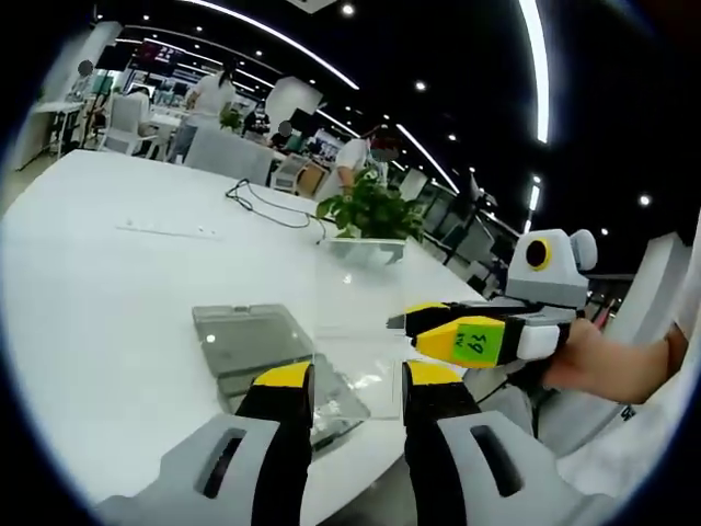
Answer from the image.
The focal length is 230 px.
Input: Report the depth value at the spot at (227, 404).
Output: About 17.4cm.
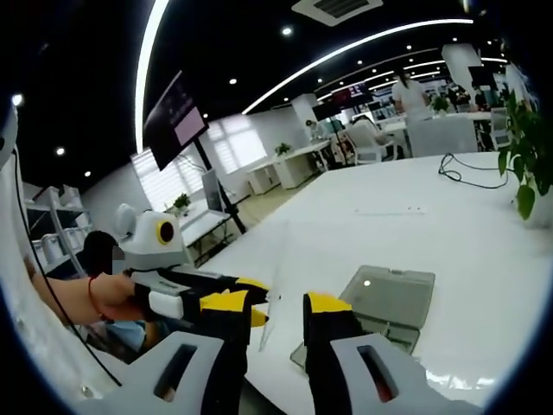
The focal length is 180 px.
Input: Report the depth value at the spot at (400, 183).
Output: About 62.4cm.
